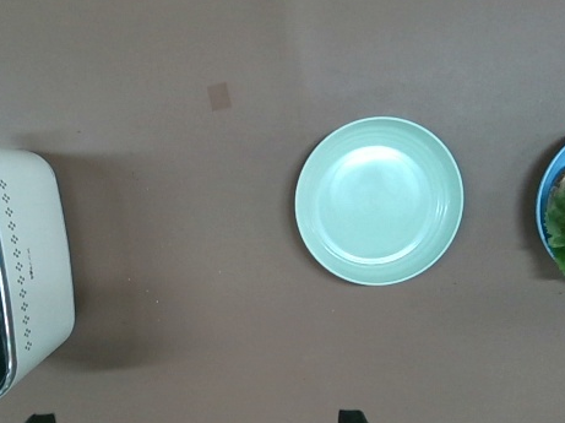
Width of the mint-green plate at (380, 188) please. 200 millimetres
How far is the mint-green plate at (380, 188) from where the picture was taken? 577 millimetres
